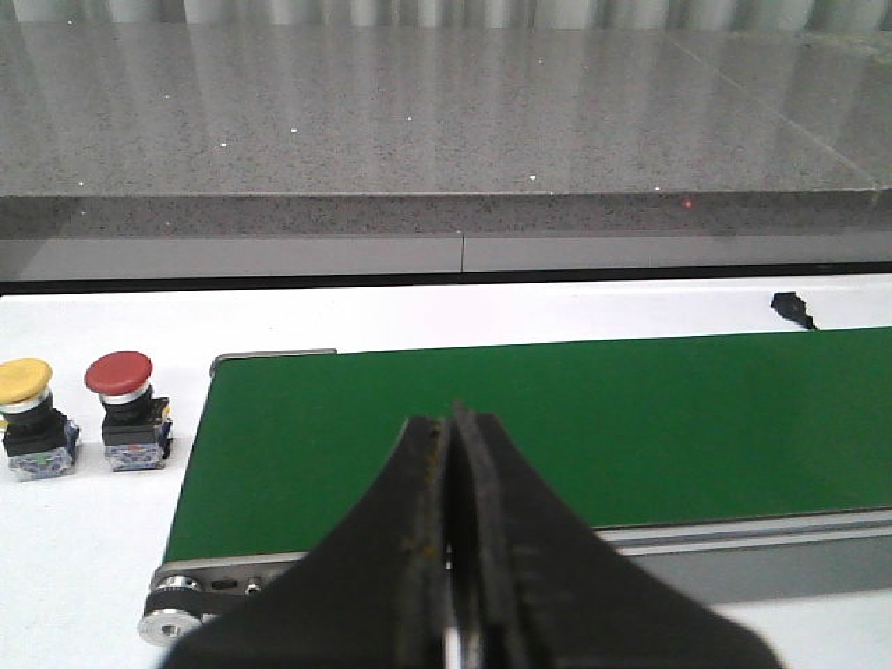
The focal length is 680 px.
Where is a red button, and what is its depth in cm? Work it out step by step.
Position in the image: (119, 372)
Endpoints: (85, 373), (149, 373)
Size in the image = 149 - 85 = 64 px
Physical size ≈ 3.7 cm
Depth = focal length * physical size / size in the image = 680 * 3.7 / 64 = 39.3 cm
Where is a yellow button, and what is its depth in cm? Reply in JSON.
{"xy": [25, 377], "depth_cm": 41.6}
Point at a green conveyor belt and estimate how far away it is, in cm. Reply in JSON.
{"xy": [739, 425], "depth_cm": 40.1}
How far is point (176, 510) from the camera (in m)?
0.344
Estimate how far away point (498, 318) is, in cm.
60.4
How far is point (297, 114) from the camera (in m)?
0.746
